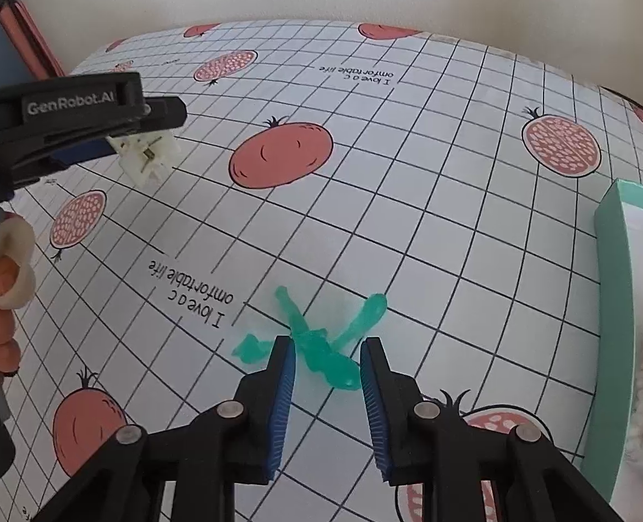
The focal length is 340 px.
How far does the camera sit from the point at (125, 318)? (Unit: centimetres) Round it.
About 18 centimeters
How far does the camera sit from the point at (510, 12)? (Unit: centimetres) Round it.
About 24 centimeters
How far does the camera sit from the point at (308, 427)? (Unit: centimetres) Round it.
About 13 centimeters
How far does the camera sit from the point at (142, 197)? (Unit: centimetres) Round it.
About 23 centimeters
